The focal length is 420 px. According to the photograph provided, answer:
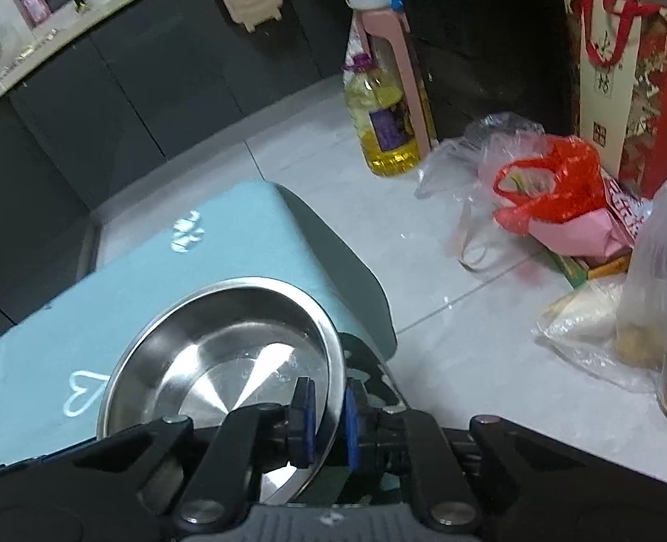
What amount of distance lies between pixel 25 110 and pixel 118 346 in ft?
4.827

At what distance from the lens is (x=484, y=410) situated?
68.0 cm

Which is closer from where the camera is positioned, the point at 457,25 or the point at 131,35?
the point at 457,25

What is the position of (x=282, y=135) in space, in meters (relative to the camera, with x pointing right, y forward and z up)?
(-0.192, 1.573, 0.519)

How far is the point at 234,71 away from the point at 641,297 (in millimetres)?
1459

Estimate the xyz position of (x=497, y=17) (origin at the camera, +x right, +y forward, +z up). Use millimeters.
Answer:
(316, 676, 488)

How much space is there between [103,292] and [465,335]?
0.646m

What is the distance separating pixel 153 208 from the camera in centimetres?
154.6

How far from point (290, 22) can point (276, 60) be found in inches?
6.36

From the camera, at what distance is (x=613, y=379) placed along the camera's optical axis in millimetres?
600

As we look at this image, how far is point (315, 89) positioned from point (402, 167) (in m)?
0.662

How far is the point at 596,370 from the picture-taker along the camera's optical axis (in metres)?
0.620

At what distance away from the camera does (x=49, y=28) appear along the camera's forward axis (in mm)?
1416

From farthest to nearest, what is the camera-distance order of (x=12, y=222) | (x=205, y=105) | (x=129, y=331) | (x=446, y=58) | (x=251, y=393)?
(x=205, y=105), (x=12, y=222), (x=446, y=58), (x=129, y=331), (x=251, y=393)

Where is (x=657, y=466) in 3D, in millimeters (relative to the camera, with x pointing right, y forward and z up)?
(521, 485, -306)

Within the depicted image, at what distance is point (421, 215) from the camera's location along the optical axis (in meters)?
1.045

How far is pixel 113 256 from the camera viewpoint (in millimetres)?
1419

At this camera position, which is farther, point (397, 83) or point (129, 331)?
point (397, 83)

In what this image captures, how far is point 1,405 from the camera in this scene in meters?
0.295

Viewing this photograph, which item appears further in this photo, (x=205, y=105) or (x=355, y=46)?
(x=205, y=105)

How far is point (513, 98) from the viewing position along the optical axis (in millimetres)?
809

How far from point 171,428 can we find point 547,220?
73.2 cm

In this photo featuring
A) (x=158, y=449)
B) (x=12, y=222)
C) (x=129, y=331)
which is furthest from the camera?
(x=12, y=222)
